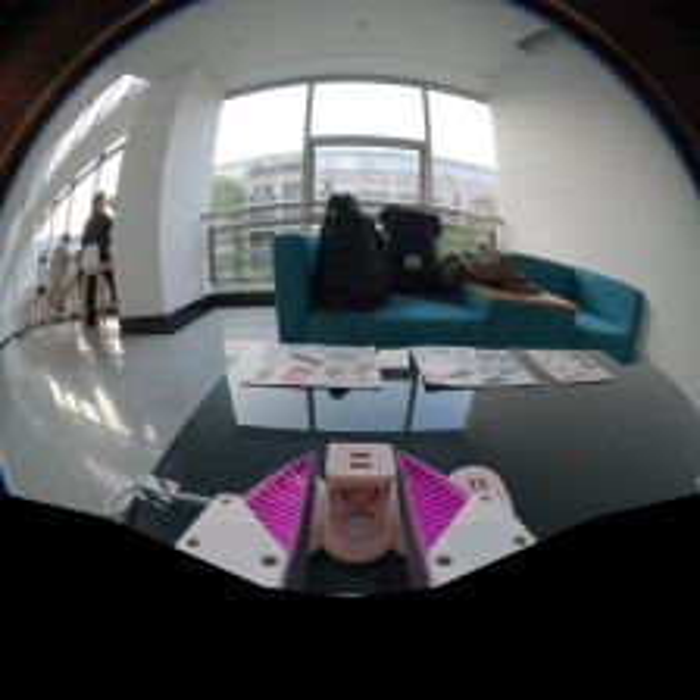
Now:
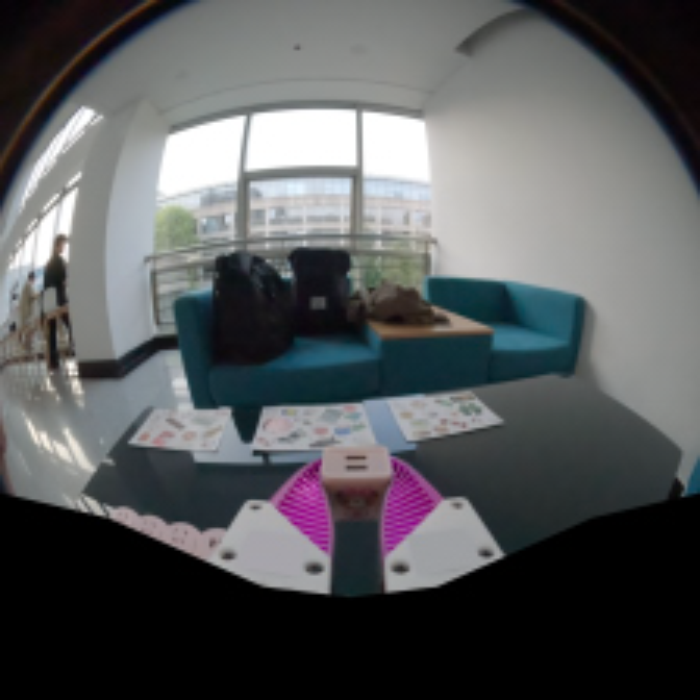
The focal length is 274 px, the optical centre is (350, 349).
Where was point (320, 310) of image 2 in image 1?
[414, 269]
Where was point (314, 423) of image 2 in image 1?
[473, 363]
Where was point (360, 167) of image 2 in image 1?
[429, 141]
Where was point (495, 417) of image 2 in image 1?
[607, 374]
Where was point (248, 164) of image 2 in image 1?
[313, 129]
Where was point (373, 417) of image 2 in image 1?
[522, 362]
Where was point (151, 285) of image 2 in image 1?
[208, 243]
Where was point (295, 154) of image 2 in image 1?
[362, 124]
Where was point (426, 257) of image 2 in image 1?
[492, 236]
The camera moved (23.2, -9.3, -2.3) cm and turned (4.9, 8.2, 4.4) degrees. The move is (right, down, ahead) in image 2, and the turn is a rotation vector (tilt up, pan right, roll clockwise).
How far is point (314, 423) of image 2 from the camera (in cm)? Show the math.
In image 1: (473, 363)
Lens distortion: too large to triangulate
Depth by eye ≈ 52.1 cm
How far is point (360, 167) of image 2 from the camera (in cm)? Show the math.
In image 1: (429, 141)
Lens distortion: too large to triangulate
Depth by eye ≈ 258.6 cm
